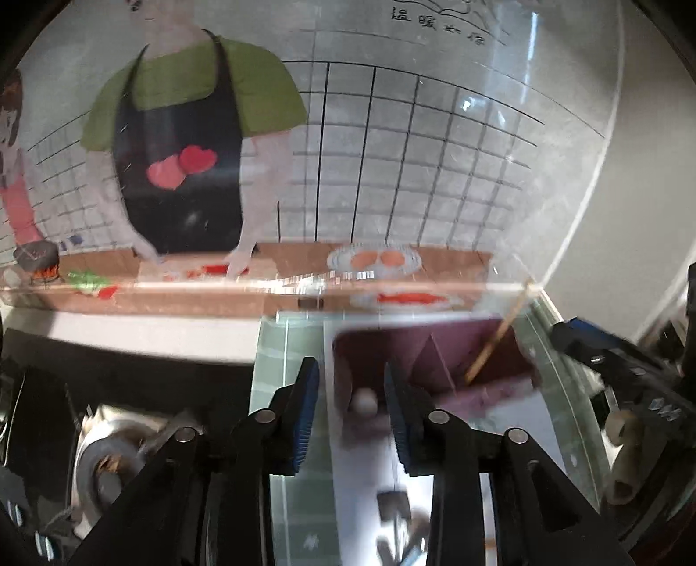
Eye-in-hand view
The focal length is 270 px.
the spot at pixel <450, 92> camera depth (inches) = 7.8
relative depth the spot at pixel <538, 414> wrt the spot at pixel <325, 109> (inches) = 2.4
Euclidean the spot at pixel <318, 293>–the spot at pixel <325, 109> (inches) = 8.6
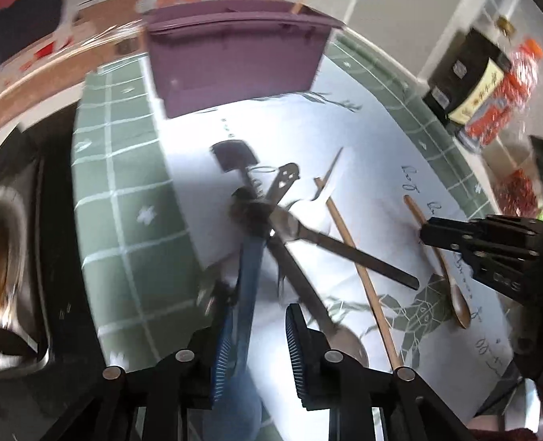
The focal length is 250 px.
the spot at pixel <450, 159> camera depth (inches) = 11.0
relative depth the spot at pixel <131, 257> wrt the spot at pixel <266, 424> (inches) = 1.1
Euclidean the spot at pixel <90, 110>–the spot at pixel <280, 154> (inches) = 8.5
